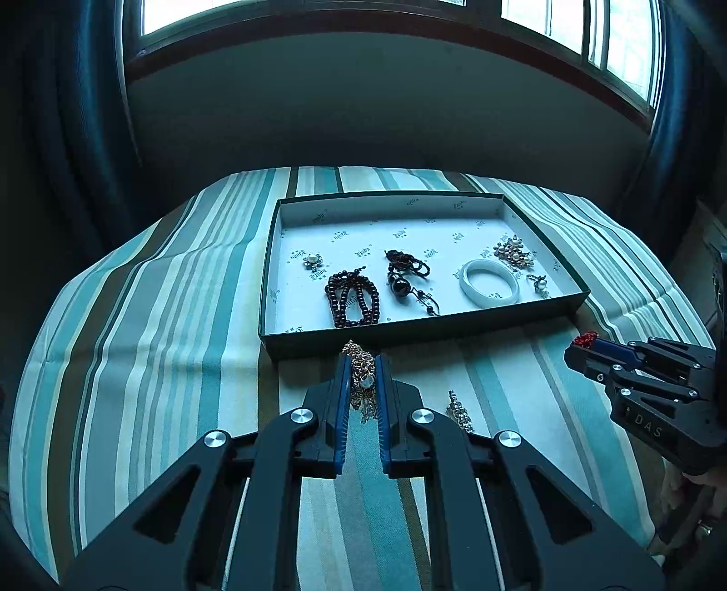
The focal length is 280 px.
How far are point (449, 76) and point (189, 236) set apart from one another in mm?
745

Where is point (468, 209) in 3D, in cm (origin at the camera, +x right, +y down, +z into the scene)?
(15.6, -12.8, 38.3)

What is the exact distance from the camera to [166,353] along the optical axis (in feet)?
0.685

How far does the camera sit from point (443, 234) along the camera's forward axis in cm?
34.6

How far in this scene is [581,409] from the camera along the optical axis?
180mm

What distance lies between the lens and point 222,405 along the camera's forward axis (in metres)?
0.186

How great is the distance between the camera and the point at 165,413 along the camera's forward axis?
172 millimetres

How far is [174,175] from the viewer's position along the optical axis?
2.214ft

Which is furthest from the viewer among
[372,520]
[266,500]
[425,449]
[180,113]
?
[180,113]

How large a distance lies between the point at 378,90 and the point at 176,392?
0.774 m

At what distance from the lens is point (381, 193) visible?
13.80 inches

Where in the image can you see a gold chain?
(361, 378)

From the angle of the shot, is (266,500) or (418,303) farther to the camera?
(418,303)

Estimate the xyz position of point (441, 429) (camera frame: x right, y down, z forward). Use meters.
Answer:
(0.023, 0.039, 0.072)

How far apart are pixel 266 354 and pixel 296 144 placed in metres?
0.675

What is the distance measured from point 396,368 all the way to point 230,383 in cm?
13.6

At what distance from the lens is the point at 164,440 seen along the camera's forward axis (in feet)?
0.513
